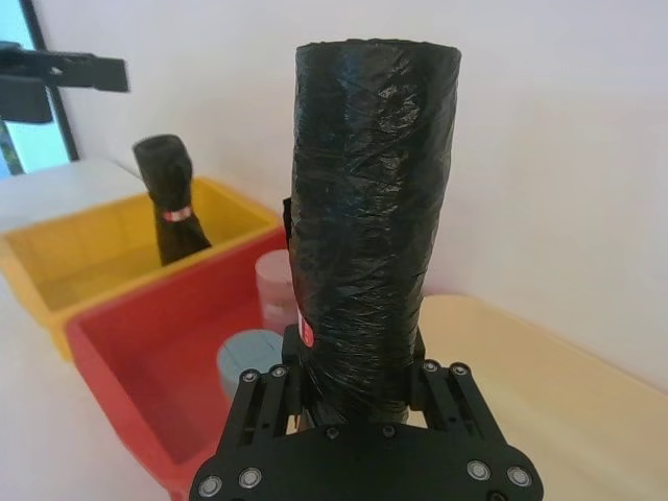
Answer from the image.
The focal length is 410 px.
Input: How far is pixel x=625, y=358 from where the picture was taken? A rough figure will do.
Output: Looking through the camera, pixel x=625, y=358 is about 28 cm away.
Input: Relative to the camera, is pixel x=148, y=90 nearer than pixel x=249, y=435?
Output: Nope
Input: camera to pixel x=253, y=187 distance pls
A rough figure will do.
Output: Pixel x=253, y=187 lies at roughly 50 cm from the camera.
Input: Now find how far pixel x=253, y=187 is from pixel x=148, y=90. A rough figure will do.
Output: distance from pixel x=148, y=90 to pixel x=253, y=187 is roughly 23 cm
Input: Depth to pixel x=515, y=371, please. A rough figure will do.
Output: The picture puts pixel x=515, y=371 at a depth of 33 cm.
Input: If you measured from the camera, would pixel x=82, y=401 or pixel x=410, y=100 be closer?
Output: Of pixel x=410, y=100 and pixel x=82, y=401, the one nearer the lens is pixel x=410, y=100.
